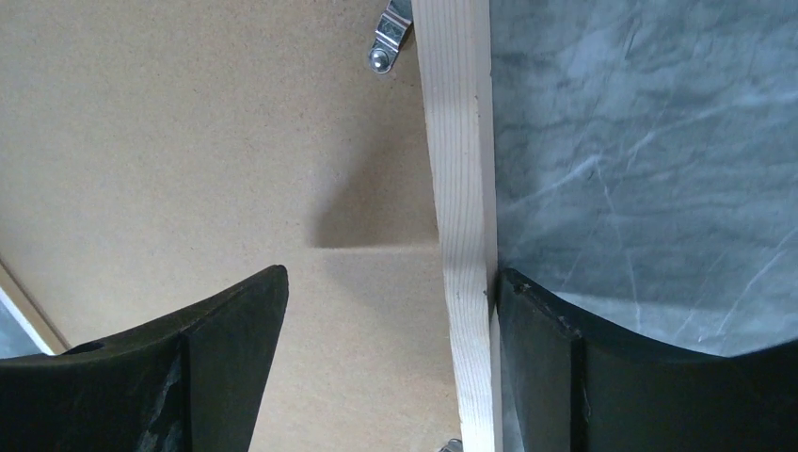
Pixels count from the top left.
How far forward must the end effector still travel before its fingertips draw level with the metal clip near (394, 24)? Answer in cm. Digits only. -> 3.5
Follow the gripper's pointing line: does it get within 3.1 centimeters of the metal clip near (394, 24)? Answer yes or no. -> No.
